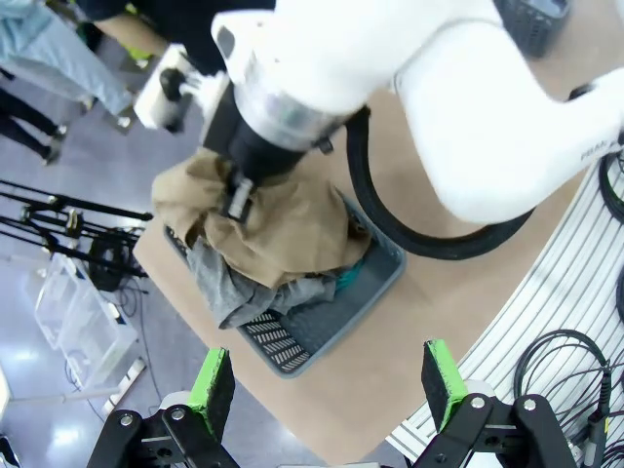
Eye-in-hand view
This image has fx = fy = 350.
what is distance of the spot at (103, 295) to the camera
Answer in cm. 178.5
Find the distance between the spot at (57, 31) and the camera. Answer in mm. 1119
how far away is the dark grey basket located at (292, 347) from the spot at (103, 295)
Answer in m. 1.742
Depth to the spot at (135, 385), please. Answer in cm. 164.5
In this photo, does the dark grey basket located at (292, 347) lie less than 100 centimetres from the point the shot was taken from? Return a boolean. True
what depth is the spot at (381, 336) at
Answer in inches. 20.4
